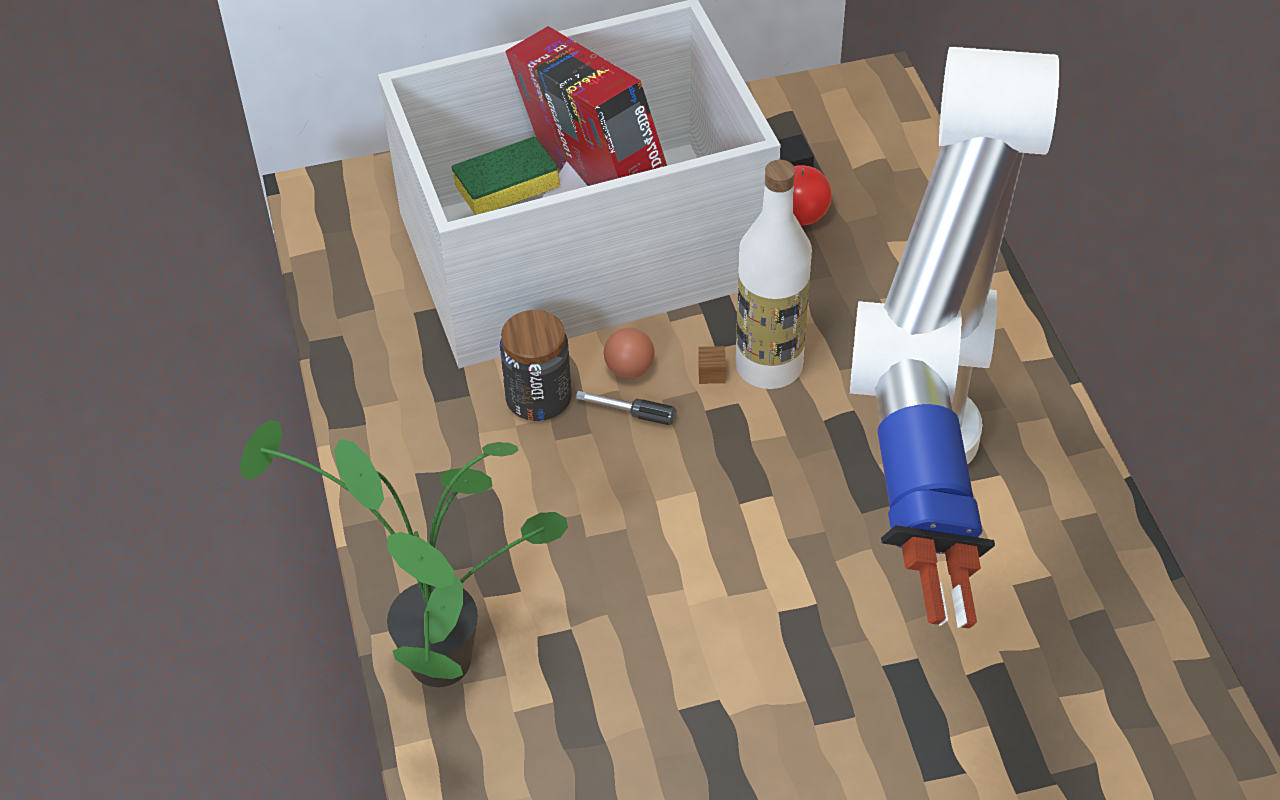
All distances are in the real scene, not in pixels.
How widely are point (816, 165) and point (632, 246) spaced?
35.7cm

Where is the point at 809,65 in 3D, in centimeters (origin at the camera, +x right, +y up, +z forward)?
(24.8, 49.0, 281.2)

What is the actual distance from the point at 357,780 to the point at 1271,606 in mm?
1290

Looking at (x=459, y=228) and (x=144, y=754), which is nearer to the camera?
(x=459, y=228)

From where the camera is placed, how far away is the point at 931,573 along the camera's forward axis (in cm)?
151.9

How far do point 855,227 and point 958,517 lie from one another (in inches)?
32.08

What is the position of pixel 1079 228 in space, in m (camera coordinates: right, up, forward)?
(0.724, 0.283, 3.166)

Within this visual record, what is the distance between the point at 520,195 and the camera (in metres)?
2.165

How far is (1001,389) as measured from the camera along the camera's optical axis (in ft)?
6.995

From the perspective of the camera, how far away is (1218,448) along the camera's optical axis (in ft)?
9.438

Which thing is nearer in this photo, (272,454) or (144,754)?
(272,454)

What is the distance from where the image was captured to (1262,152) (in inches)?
128.74

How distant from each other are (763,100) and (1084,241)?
922 mm

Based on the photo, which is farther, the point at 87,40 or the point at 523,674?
the point at 87,40

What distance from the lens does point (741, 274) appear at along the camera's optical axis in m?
2.029

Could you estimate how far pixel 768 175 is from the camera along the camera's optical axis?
1923 millimetres

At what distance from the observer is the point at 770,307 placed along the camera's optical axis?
203.3cm
